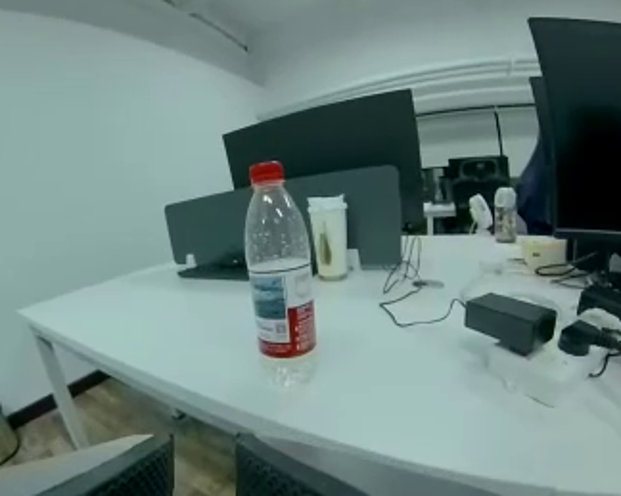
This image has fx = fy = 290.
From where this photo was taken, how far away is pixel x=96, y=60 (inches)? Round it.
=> About 59 inches
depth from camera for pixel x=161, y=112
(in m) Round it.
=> About 2.04 metres
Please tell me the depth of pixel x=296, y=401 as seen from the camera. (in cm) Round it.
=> About 28 centimetres
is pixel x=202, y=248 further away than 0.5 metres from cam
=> Yes
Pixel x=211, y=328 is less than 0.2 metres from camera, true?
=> No
